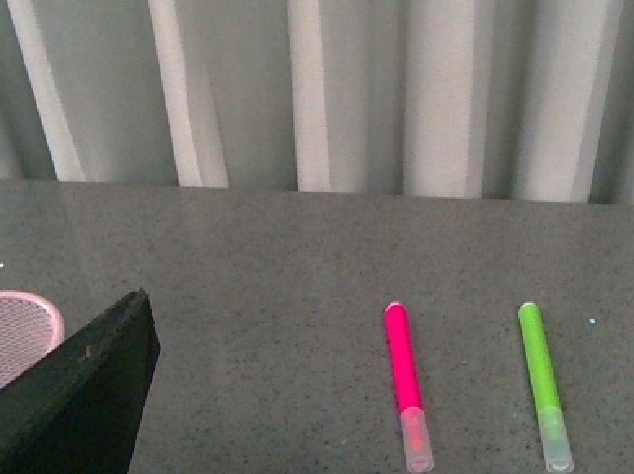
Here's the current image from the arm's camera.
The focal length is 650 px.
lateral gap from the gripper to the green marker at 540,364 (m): right 0.113
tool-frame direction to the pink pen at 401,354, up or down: down
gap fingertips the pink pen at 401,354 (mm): 359
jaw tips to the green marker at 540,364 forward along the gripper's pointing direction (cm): 23.4
